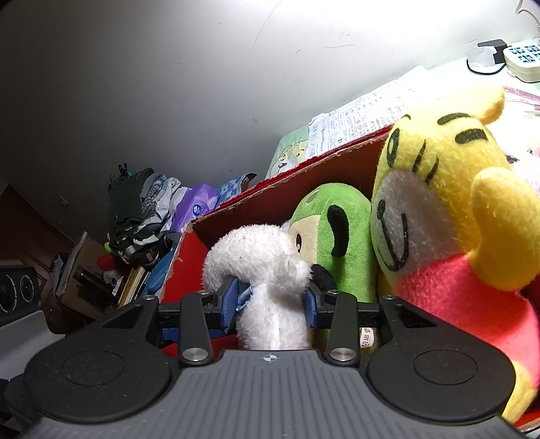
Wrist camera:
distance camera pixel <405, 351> 2.1 in.
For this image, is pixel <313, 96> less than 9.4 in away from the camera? Nope.
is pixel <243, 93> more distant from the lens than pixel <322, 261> Yep.
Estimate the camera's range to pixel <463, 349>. 1.8 in.
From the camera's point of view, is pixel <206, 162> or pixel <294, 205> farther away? Pixel <206, 162>.
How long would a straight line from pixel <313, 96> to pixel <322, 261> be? 19.5 in.
